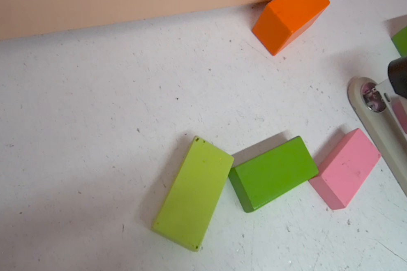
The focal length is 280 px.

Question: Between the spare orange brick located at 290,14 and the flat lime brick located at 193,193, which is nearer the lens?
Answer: the flat lime brick

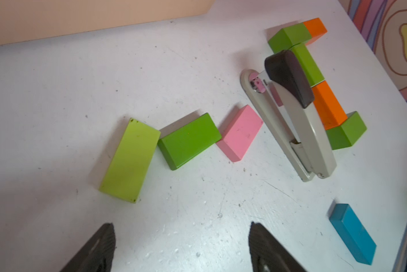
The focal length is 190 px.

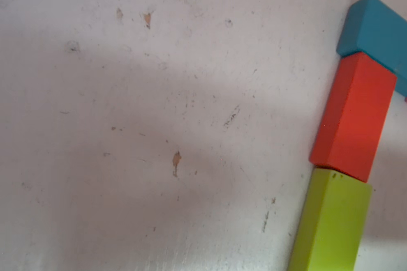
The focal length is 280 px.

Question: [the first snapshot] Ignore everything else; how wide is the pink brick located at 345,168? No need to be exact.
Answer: 32 millimeters

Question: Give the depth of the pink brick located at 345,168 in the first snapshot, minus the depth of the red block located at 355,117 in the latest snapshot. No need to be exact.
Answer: 60 millimeters

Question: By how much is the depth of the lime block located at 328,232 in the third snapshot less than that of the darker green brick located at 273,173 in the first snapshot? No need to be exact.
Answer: 45 millimeters

